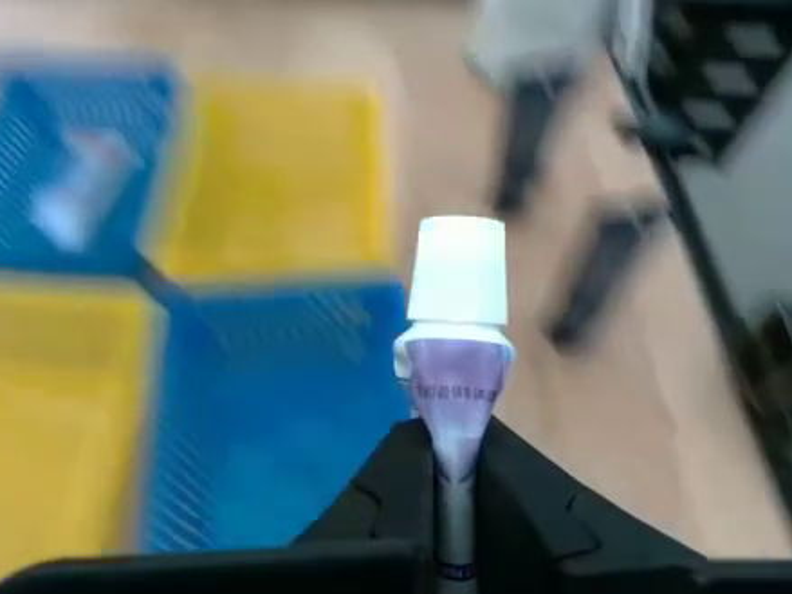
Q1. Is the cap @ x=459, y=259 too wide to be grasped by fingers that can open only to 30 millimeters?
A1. no

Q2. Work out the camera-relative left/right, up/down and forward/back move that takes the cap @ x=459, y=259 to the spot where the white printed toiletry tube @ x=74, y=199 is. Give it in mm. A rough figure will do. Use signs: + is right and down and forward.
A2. -209, -69, 259

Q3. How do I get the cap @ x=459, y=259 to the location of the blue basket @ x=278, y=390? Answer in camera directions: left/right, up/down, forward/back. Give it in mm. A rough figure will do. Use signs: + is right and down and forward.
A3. -72, 44, 209

